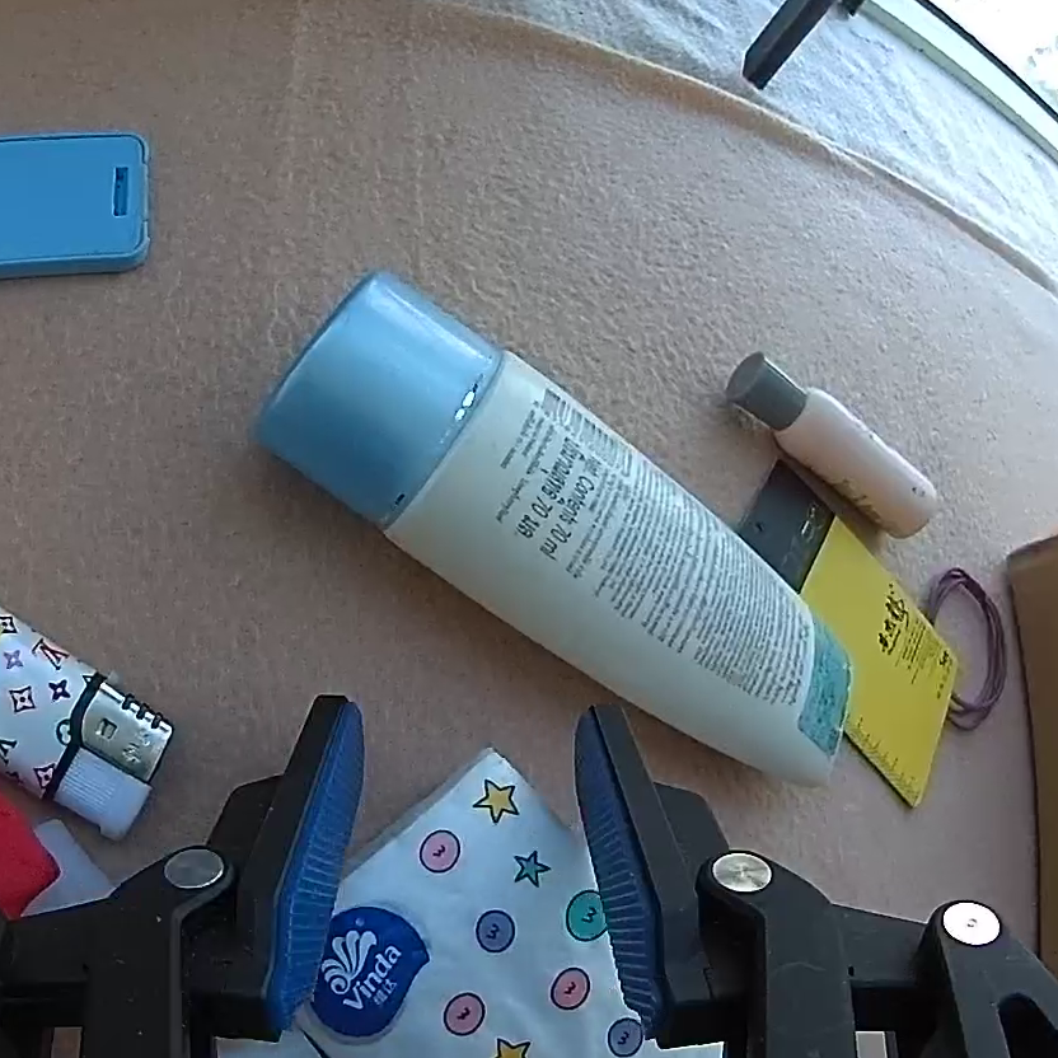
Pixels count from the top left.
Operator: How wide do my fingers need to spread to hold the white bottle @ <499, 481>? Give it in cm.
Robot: approximately 4.1 centimetres
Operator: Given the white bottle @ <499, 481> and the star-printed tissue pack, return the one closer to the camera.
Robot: the star-printed tissue pack
